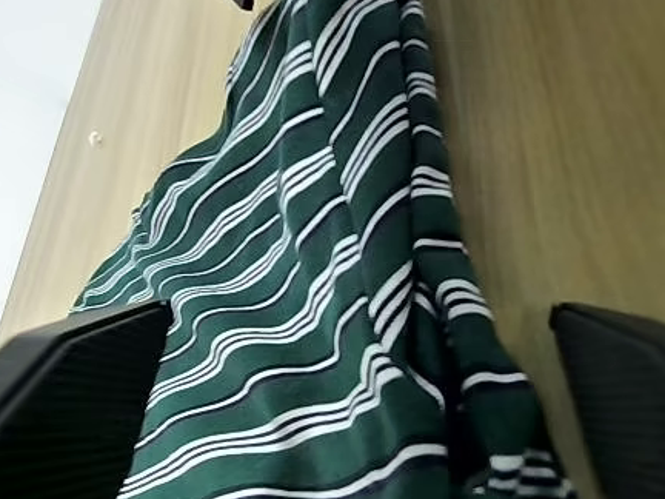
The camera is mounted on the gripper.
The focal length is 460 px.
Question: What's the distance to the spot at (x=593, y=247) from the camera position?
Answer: The depth is 0.097 m.

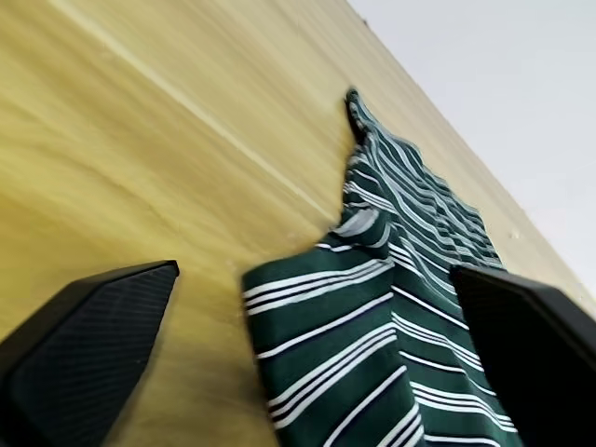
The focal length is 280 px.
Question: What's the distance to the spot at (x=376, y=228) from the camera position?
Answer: The depth is 0.182 m.

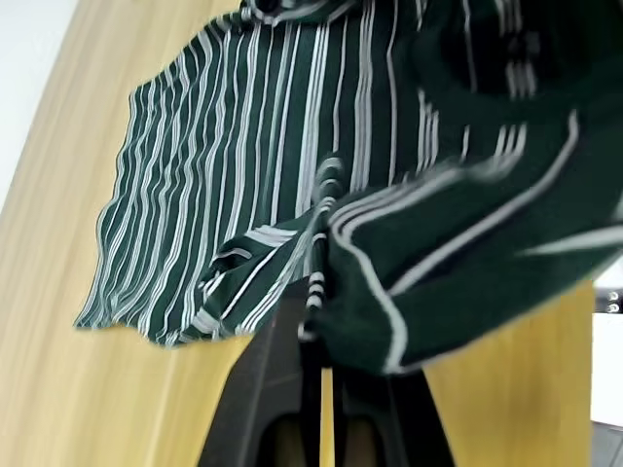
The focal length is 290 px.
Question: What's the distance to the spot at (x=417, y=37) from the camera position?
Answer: The depth is 0.152 m.

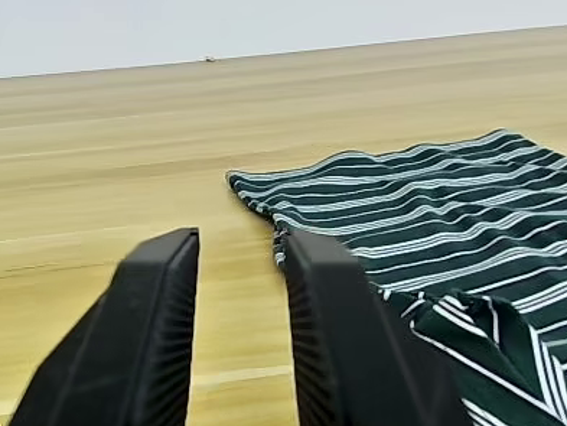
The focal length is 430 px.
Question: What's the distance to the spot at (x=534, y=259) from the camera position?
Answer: The depth is 0.288 m.

